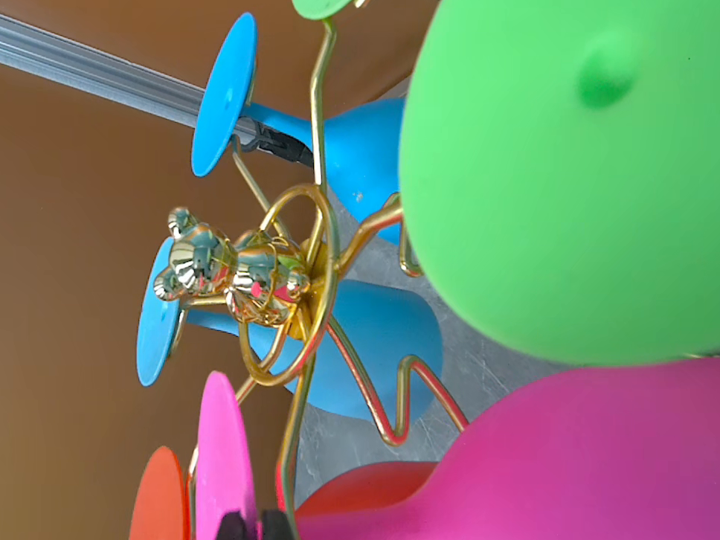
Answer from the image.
(1) Which is closer: pixel <375, 318>, pixel <310, 483>?
Solution: Pixel <375, 318>
(2) Is pixel <85, 86> farther from the camera than pixel <680, 32>, or is it the other way around?
Solution: Pixel <85, 86>
(3) Distance of pixel <645, 15> from the lens?
Solution: 6.9 centimeters
(4) Check: pixel <593, 304> nearer than 3.4 centimeters to camera?
Solution: No
(5) How far into the scene is pixel <622, 143>, counting from the camera?
Solution: 7.2 centimeters
